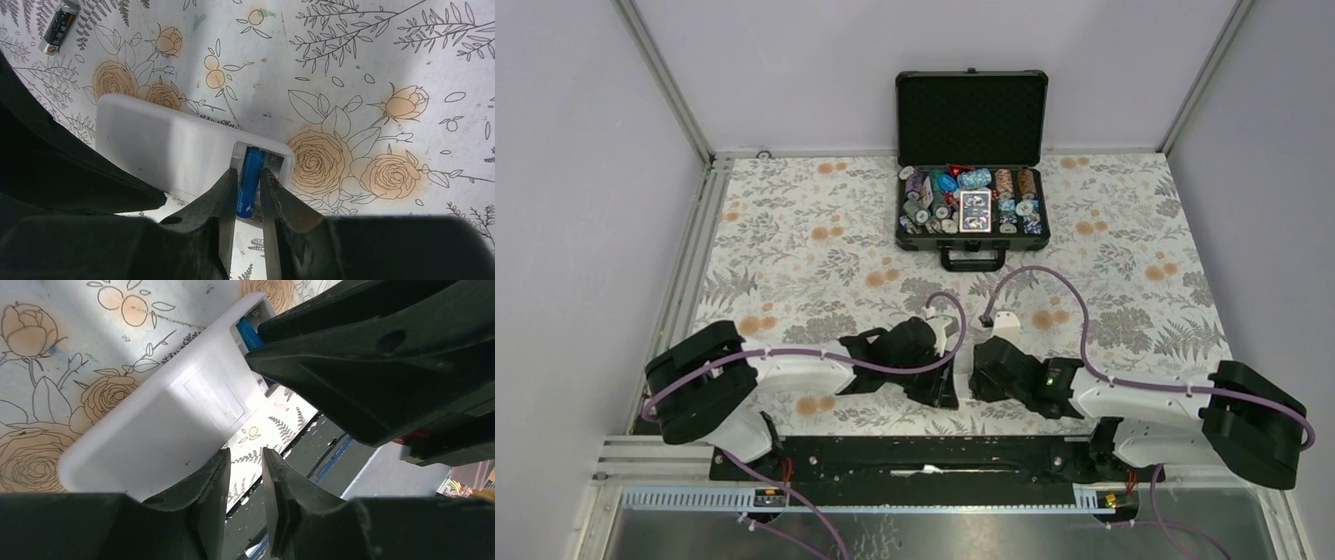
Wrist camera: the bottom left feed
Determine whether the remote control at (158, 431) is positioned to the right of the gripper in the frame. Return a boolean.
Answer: false
